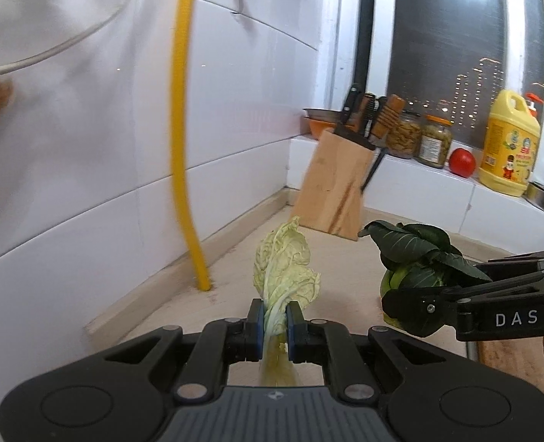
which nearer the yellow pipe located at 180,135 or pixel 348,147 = yellow pipe located at 180,135
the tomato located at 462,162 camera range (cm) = 52.0
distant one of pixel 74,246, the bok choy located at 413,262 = pixel 74,246
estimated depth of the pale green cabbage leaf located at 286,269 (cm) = 15.2
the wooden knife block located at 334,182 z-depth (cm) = 54.5
